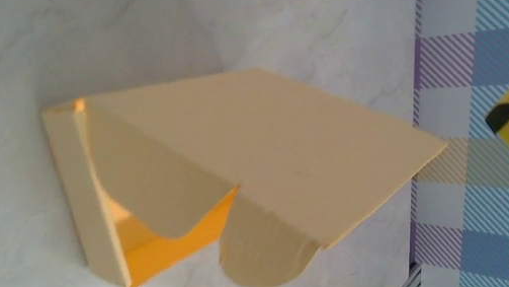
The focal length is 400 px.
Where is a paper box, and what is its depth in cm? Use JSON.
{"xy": [254, 160], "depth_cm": 16.7}
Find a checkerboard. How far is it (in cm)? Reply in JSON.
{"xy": [506, 18], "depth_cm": 62.5}
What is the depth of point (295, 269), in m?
0.134
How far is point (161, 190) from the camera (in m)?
0.169
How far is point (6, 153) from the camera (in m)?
0.205
